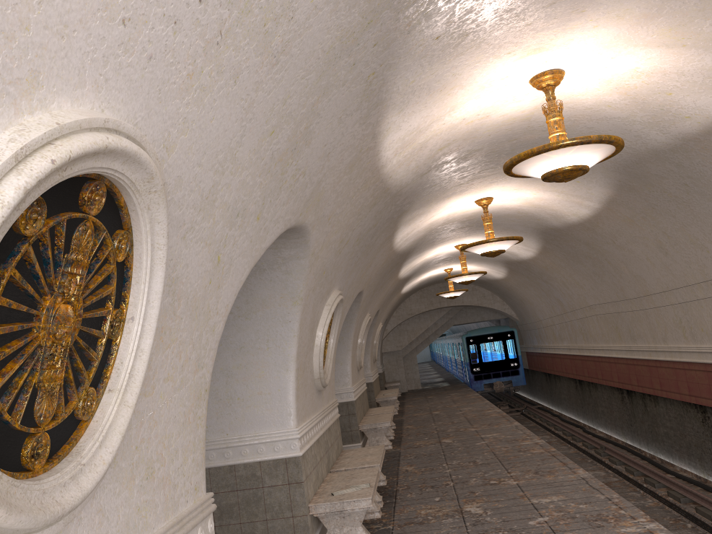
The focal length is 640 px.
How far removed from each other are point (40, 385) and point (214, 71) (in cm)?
126

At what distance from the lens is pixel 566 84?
5871mm

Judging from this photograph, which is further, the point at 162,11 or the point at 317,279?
the point at 317,279

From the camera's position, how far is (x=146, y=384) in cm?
265

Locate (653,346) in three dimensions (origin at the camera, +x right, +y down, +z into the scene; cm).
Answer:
(542, 144, 1169)

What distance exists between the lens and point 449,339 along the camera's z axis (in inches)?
1302

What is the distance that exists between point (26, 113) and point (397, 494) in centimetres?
753

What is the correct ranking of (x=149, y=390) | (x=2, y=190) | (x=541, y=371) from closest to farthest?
(x=2, y=190) < (x=149, y=390) < (x=541, y=371)

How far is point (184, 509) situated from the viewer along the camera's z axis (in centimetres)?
306

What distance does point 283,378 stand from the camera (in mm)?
6135

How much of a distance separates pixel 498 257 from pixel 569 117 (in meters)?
10.5

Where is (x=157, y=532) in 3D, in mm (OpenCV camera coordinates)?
(-841, 1124, 2711)

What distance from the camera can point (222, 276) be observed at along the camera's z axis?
3.41 meters

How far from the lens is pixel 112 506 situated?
2.35 meters

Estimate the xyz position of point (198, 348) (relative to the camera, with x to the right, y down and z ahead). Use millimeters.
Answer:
(-803, 416, 3245)

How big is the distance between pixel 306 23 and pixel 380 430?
10.1m

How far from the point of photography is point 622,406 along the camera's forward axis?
1445 cm

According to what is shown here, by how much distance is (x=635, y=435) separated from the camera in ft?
45.3

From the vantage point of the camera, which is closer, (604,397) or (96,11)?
(96,11)

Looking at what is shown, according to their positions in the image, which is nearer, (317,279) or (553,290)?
(317,279)

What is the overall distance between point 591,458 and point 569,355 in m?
4.53

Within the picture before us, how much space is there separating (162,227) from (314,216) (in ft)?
9.01

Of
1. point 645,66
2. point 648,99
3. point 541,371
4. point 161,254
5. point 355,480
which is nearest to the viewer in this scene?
point 161,254
